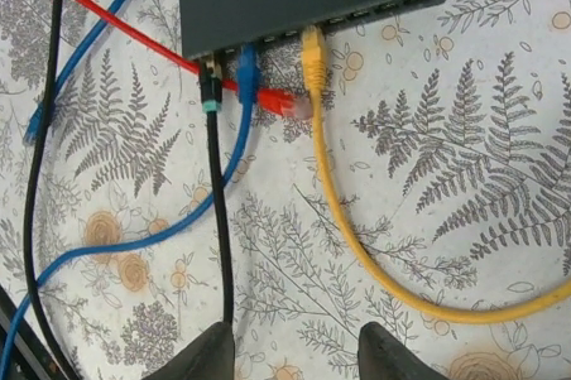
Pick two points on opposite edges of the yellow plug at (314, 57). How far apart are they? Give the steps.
Real span ≈ 3.8 cm
Opposite edges: (314, 27), (314, 96)
Span in the image = 96 - 27 = 69 px
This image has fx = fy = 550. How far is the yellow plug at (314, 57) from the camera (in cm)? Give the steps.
Distance from the camera = focal length · real span / span in the image = 550 · 3.8 / 69 = 30.3 cm
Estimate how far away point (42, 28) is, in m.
0.440
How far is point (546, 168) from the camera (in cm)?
27.0
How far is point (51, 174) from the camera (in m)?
0.440
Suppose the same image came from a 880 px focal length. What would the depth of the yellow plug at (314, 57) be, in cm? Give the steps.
Distance from the camera = focal length · real span / span in the image = 880 · 3.8 / 69 = 48.5 cm
